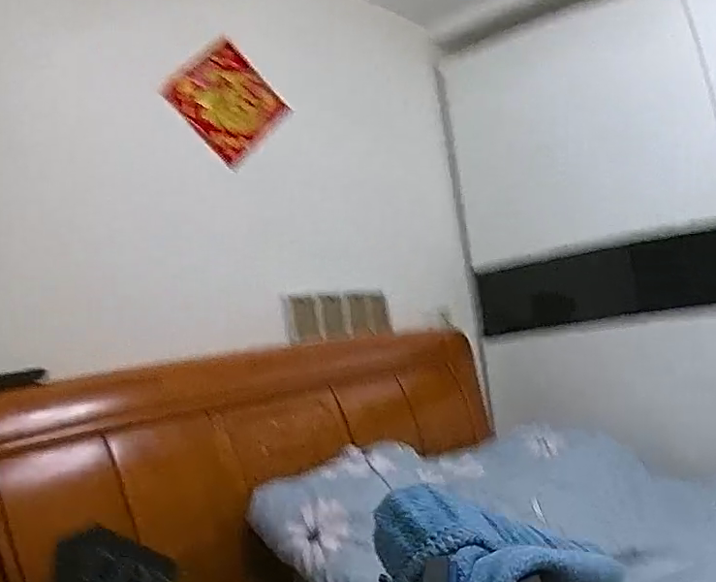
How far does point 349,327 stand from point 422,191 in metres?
0.706

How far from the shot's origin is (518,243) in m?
2.238

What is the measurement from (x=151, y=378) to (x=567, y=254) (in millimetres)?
1511

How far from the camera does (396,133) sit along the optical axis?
226.1 cm

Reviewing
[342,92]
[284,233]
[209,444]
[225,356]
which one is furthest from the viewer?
[342,92]

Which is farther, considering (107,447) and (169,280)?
(169,280)

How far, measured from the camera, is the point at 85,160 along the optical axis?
1422mm

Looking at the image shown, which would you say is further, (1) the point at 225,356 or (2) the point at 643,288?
(2) the point at 643,288

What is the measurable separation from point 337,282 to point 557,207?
2.885 feet

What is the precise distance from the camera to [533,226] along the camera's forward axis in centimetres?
219.7

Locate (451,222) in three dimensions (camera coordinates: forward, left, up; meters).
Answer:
(2.384, -0.371, 0.280)

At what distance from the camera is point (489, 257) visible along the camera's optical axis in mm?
2329

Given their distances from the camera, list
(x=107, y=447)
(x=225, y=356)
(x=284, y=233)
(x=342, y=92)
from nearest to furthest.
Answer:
(x=107, y=447) < (x=225, y=356) < (x=284, y=233) < (x=342, y=92)

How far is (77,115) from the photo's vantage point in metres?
1.430

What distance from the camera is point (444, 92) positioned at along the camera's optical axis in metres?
2.504

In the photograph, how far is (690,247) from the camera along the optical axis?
5.823 ft

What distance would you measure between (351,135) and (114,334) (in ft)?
3.639

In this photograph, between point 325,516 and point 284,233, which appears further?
point 284,233

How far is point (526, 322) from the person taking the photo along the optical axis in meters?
2.203

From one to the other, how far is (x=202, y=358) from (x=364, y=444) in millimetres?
504

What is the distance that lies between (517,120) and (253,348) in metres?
1.414

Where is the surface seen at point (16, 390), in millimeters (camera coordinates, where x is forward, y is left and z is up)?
(1064, 705, -158)

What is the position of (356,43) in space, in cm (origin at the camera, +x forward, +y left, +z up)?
(222.5, 4.4, 98.7)
